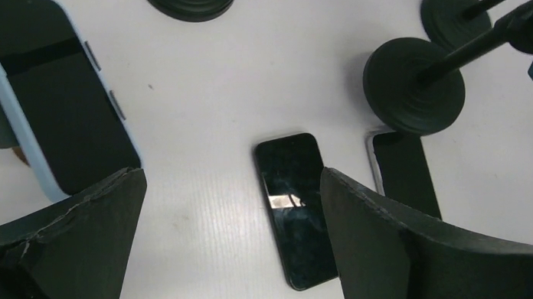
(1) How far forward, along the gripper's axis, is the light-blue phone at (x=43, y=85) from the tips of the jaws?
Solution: approximately 7.1 cm
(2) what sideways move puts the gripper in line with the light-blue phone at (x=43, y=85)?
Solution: 11.6 cm to the left
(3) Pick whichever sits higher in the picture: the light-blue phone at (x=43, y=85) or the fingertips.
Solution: the light-blue phone at (x=43, y=85)
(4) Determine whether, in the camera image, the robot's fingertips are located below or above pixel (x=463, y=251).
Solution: above
